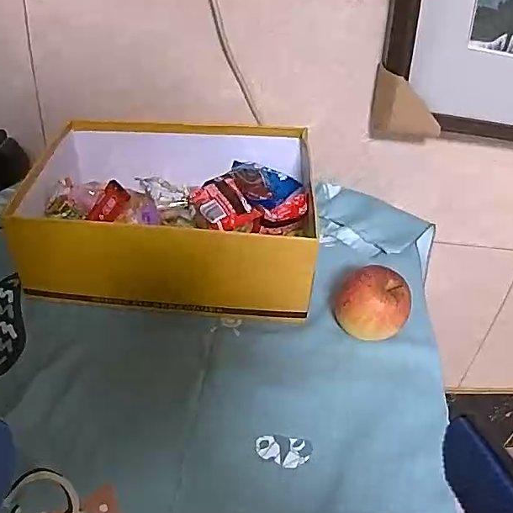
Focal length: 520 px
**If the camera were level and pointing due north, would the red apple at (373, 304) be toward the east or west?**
east

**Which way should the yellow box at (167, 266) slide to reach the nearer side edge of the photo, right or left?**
left

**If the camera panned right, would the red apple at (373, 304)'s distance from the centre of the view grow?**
no

